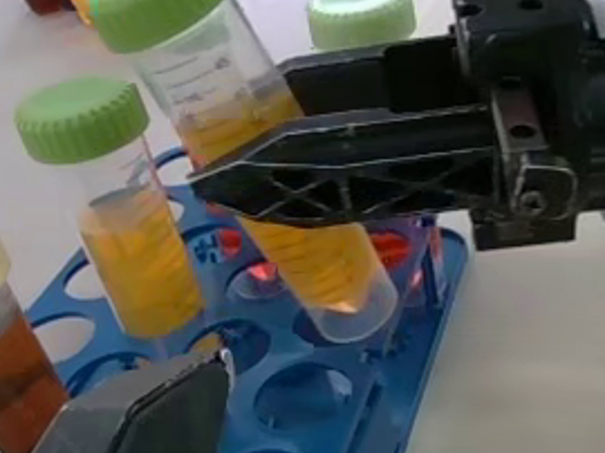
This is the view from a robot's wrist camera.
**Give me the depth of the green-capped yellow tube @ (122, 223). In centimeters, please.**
Roughly 27.0 centimeters.

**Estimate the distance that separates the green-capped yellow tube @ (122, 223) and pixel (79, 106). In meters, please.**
Around 0.035 meters, point to point.

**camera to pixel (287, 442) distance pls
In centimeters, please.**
Approximately 23.0 centimeters.

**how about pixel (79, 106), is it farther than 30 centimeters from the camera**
Nope.

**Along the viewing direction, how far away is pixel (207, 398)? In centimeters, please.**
Roughly 9.7 centimeters from the viewpoint.

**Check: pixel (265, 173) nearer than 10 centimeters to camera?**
Nope.

